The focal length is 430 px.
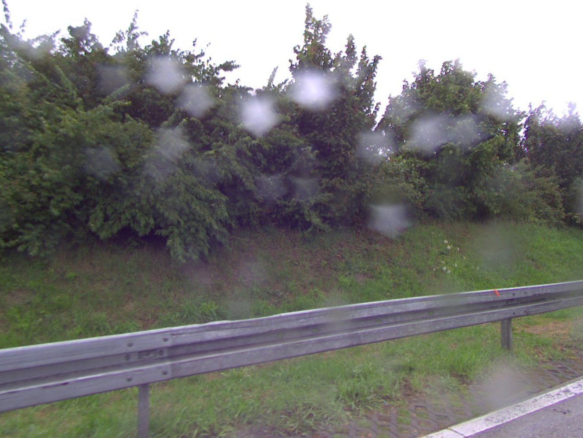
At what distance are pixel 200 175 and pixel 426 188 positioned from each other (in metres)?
6.66

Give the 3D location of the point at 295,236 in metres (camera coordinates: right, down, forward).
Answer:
(0.06, 0.32, 8.53)

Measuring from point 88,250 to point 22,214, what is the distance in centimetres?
104

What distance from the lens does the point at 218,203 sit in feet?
22.3

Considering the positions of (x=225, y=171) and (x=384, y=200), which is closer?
(x=225, y=171)

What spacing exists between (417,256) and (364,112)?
3.13 m

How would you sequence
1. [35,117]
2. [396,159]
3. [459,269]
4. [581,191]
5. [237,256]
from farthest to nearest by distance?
[581,191] → [396,159] → [459,269] → [237,256] → [35,117]

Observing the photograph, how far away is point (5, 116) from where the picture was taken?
5.38 m

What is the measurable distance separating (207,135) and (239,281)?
2460 millimetres

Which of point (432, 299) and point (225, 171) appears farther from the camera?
point (432, 299)

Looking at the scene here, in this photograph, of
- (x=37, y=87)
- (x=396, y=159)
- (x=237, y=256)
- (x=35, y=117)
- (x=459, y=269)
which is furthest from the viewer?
(x=396, y=159)

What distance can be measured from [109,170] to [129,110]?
154 cm

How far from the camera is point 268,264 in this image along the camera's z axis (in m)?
7.51

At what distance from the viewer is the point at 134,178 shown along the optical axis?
21.5ft

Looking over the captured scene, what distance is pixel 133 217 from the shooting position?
6.79 meters

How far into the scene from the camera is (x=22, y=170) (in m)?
5.50

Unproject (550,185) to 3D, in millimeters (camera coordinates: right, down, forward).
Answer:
(7757, -970, 13484)

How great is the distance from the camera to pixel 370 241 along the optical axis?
29.5 ft

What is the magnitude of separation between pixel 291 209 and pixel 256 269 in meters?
1.82

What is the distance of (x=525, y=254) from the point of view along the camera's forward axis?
11680 millimetres

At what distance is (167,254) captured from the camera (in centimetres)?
670

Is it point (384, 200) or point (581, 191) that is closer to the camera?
point (384, 200)

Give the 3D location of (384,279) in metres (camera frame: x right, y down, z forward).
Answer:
(1.71, 1.08, 8.17)
